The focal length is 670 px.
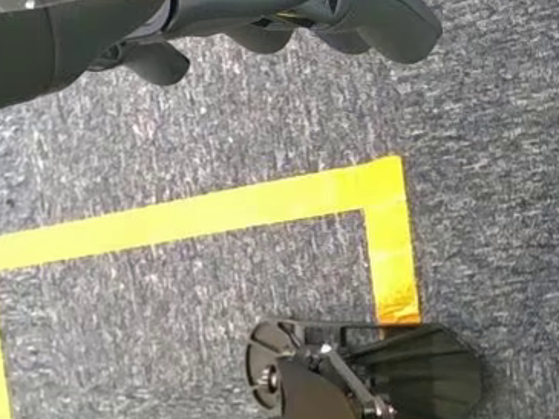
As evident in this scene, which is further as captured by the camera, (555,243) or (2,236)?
(2,236)

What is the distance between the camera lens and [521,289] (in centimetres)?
55.5

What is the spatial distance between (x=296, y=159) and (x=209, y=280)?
0.15 meters

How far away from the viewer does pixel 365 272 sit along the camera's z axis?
0.60 metres

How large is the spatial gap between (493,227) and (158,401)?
0.37 m

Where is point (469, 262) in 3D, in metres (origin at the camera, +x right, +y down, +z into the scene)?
(0.161, 0.045, 0.570)

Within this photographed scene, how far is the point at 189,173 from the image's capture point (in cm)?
66.7

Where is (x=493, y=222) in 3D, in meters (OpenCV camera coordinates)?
(0.180, 0.011, 0.564)

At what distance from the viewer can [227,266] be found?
0.65 metres

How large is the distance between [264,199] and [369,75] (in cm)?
15.1

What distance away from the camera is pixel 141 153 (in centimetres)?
68.7

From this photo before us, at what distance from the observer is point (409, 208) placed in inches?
23.16

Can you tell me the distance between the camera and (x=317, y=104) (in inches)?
24.38

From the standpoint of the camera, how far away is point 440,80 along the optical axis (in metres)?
0.58

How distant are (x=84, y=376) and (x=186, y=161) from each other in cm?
25.9

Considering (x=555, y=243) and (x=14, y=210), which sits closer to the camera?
(x=555, y=243)

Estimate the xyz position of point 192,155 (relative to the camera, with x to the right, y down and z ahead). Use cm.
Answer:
(-8.8, -5.5, 66.6)

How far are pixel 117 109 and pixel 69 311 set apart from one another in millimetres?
225

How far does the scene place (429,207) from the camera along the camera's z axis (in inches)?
22.94

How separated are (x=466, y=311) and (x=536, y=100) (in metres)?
0.19
